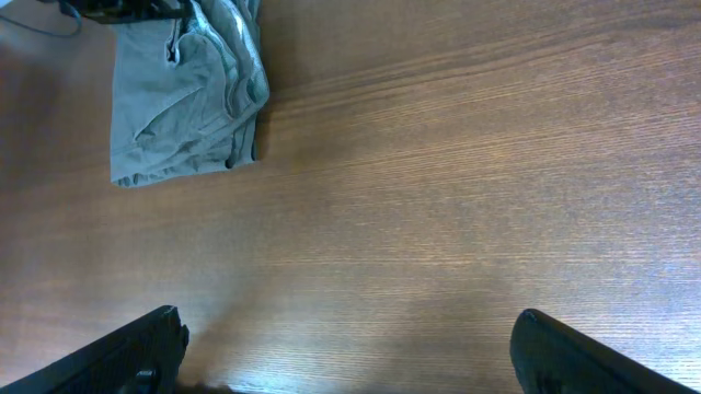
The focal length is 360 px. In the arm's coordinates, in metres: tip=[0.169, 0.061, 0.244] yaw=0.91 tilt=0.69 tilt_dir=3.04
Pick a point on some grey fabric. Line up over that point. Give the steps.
Grey fabric: pixel (191, 92)
Going straight down, the gripper lands at: (459, 269)
Gap right in the picture ≈ -0.307 m
Gap up in the picture ≈ 0.210 m
Picture right, in the arm's axes = (cos(yaw), sin(yaw)) = (cos(0.91), sin(0.91)) = (0.614, 0.790)
Picture up, in the arm's axes = (-sin(yaw), cos(yaw)) = (-0.790, 0.614)
Move = gap right × picture right + gap up × picture up = -0.307 × (0.614, 0.790) + 0.210 × (-0.790, 0.614) = (-0.354, -0.114) m
New position = tip + move = (0.169, 0.061) + (-0.354, -0.114) = (-0.185, -0.053) m
Length of the move = √((-0.354)² + (-0.114)²) = 0.372 m
Lined up before the move (within 0.02 m)? 0.372 ≥ 0.02, so no
